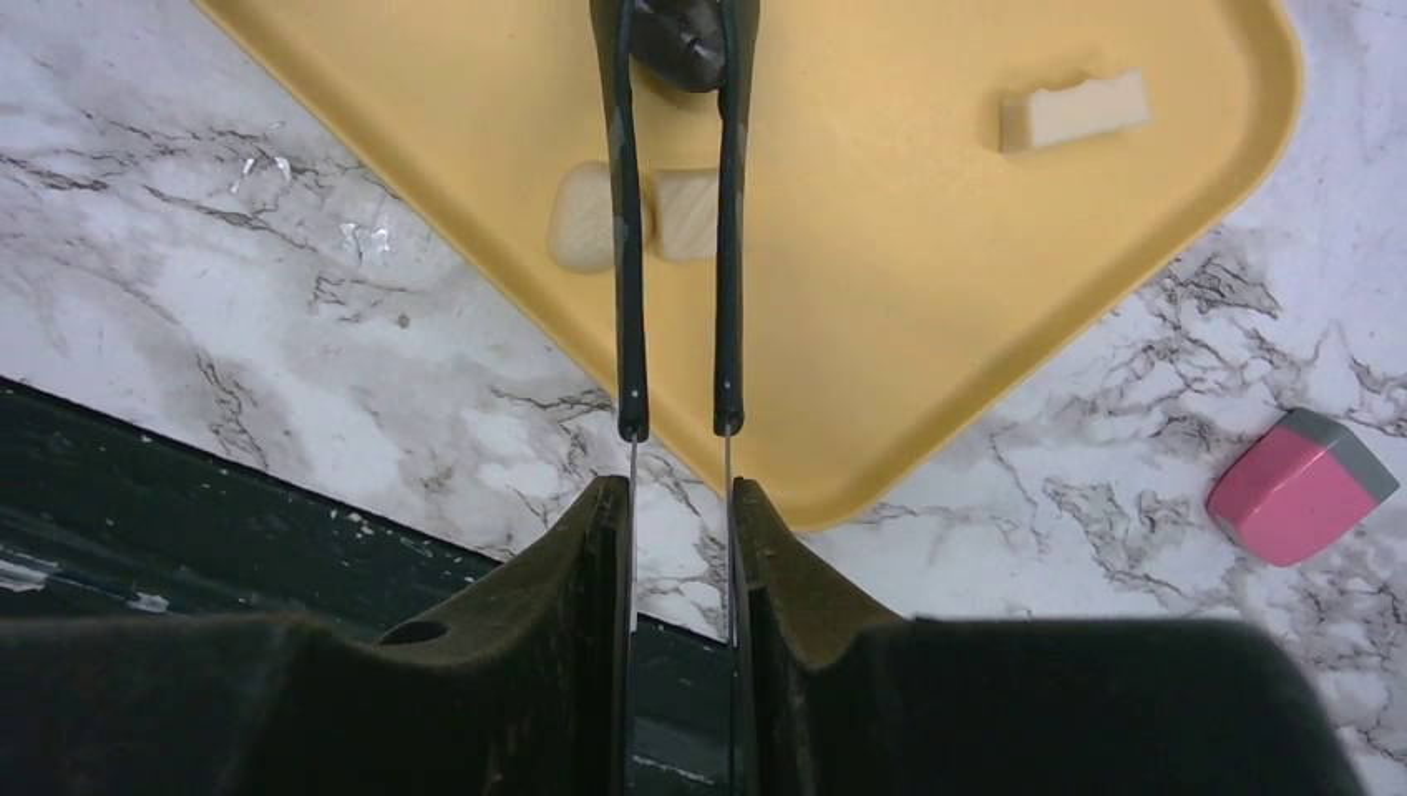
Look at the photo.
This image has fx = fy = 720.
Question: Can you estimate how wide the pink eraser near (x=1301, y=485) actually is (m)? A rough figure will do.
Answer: 0.05 metres

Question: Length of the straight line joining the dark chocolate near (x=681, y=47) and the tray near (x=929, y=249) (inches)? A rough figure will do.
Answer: 4 inches

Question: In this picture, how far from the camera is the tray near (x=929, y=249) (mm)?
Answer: 233 millimetres

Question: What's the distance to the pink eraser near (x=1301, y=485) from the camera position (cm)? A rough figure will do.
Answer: 26 centimetres

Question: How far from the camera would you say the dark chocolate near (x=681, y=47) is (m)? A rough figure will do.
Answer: 0.17 metres

